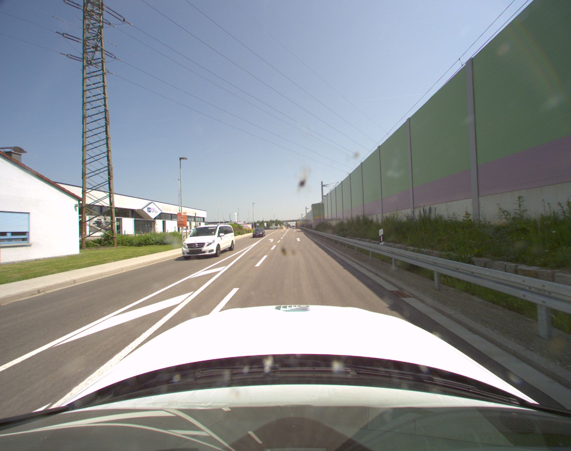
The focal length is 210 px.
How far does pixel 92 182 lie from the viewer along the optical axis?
20465 millimetres

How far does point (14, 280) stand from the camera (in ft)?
24.3

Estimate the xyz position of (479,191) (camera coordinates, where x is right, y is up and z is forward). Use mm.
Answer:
(6177, 1068, 6963)

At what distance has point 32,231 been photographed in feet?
41.5

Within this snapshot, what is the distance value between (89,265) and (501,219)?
16.3 metres

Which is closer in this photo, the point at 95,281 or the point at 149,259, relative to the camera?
the point at 95,281

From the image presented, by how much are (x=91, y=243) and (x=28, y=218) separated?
1141 centimetres

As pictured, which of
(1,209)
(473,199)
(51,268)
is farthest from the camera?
(1,209)

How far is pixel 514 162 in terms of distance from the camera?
5817 millimetres

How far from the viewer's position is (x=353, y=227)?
57.9 ft

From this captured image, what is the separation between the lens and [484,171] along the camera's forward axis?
22.0 feet

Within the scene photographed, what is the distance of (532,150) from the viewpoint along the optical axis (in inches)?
211

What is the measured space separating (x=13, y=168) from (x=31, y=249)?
4577mm

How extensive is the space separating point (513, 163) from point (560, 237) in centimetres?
269

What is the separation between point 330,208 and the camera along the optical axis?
3457 cm

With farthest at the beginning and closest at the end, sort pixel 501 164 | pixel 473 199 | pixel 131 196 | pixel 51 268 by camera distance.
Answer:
pixel 131 196
pixel 51 268
pixel 473 199
pixel 501 164

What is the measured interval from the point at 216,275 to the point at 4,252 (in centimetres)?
1339

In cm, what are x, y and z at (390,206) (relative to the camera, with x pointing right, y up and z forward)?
(628, 108, 1326)

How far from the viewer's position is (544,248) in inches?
173

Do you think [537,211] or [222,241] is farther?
[222,241]

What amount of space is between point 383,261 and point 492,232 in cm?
344

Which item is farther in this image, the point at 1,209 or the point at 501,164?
the point at 1,209

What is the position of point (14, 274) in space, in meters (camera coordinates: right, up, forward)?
(-10.62, -1.91, 8.26)
